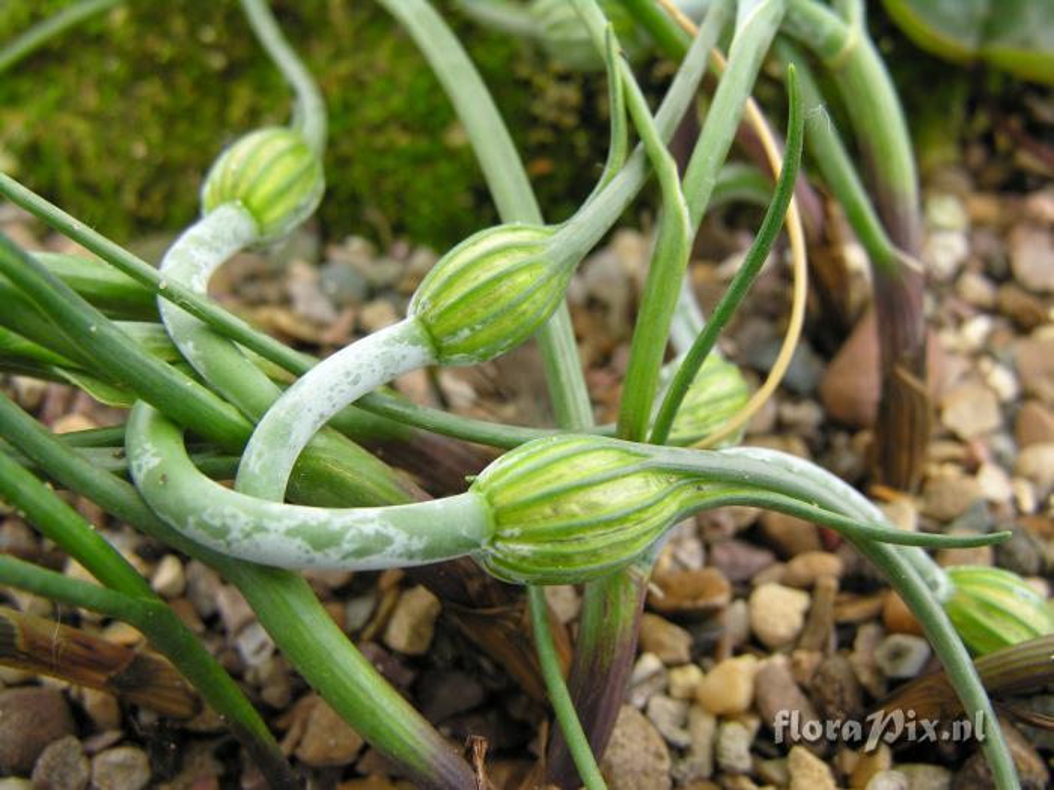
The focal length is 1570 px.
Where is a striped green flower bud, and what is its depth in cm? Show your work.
Location: (578, 507)
Edges: (494, 525), (708, 486)
Size in pixels = √((708 − 494)² + (525 − 486)²) = 218 px
Physical size ≈ 2.2 cm
Distance = focal length × physical size / size in pixels = 1570 × 2.2 / 218 = 15.8 cm
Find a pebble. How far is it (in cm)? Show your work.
Location: (1021, 760)
Edges: (955, 774), (1042, 759)
Size in pixels = √((1042 − 955)² + (774 − 759)²) = 88 px
Physical size ≈ 1.1 cm
Distance = focal length × physical size / size in pixels = 1570 × 1.1 / 88 = 19.6 cm
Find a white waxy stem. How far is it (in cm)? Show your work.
Location: (292, 522)
Edges: (133, 477), (476, 549)
Size in pixels = √((476 − 133)² + (549 − 477)²) = 350 px
Physical size ≈ 3.4 cm
Distance = focal length × physical size / size in pixels = 1570 × 3.4 / 350 = 15.3 cm
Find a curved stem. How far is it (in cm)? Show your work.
Location: (741, 274)
Edges: (660, 443), (792, 66)
Size in pixels = √((792 − 660)² + (443 − 66)²) = 399 px
Physical size ≈ 4.0 cm
Distance = focal length × physical size / size in pixels = 1570 × 4.0 / 399 = 15.7 cm
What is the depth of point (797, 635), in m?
0.212
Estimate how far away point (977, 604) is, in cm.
19.0
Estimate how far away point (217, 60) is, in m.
0.271
